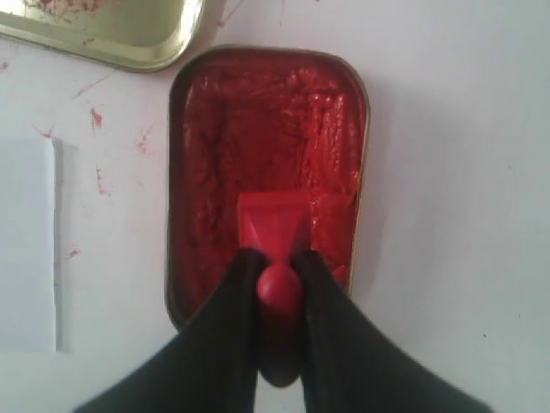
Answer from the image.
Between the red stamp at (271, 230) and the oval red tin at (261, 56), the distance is 10.1 cm.
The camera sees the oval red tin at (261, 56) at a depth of 18.4 cm.
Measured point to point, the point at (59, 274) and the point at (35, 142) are 6.4 cm apart.
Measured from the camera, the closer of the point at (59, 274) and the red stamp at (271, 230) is the red stamp at (271, 230).
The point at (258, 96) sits 19.1 cm from the camera.
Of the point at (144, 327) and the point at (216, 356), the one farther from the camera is the point at (144, 327).
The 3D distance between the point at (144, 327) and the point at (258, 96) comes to 12.6 cm.
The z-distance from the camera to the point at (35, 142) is 20.2 cm.
